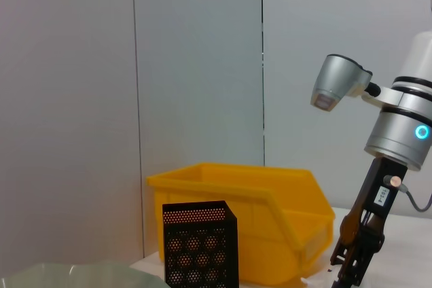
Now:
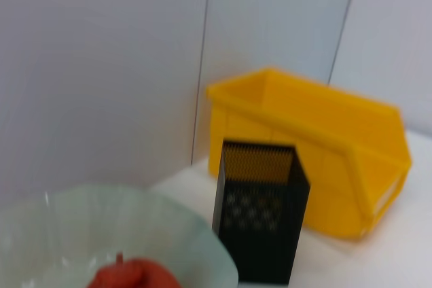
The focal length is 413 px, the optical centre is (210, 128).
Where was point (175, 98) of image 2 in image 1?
[120, 189]
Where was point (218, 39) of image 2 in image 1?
[153, 138]
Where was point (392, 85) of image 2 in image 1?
[317, 172]
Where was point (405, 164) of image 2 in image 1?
[328, 217]
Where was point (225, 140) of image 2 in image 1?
[164, 205]
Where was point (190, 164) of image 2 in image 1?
[142, 257]
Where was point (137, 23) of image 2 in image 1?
[80, 122]
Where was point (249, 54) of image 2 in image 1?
[184, 151]
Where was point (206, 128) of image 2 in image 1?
[154, 220]
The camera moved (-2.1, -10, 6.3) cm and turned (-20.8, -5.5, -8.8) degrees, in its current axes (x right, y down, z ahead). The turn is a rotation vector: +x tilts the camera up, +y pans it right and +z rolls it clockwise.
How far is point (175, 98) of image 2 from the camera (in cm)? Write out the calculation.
Match in image 1: (120, 189)
Lens distortion: small
Without the rotation = (120, 189) rotated by (20.8, 5.5, 8.8) degrees = (163, 26)
Disparity in y = 26 − 98 = -72 px
Pixels from centre = 26 − 128 = -102 px
Depth = (focal length × move down − pixels from centre × move ahead) / disparity = (413 × (-10) − (-102) × 6.3) / (-72) = (-4130 − (-642.6)) / (-72) = -3487.4 / (-72) = 48.4 cm
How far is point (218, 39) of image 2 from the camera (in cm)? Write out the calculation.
Match in image 1: (153, 138)
Lens distortion: small
Without the rotation = (153, 138) rotated by (20.8, 5.5, 8.8) degrees = (202, -23)
Disparity in y = -23 − 39 = -62 px
Pixels from centre = -23 − 128 = -151 px
Depth = (focal length × move down − pixels from centre × move ahead) / disparity = (413 × (-10) − (-151) × 6.3) / (-62) = (-4130 − (-951.3)) / (-62) = -3178.7 / (-62) = 51.3 cm
